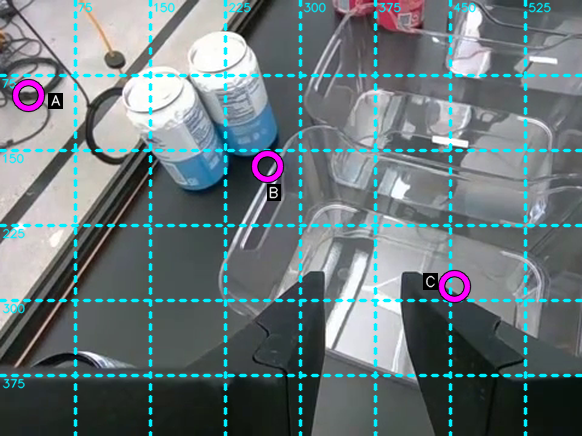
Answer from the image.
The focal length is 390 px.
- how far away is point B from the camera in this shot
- Around 17.9 inches
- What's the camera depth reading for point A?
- Around 75.8 inches
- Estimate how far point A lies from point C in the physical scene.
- Around 85.2 inches
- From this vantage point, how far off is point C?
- Around 13.8 inches
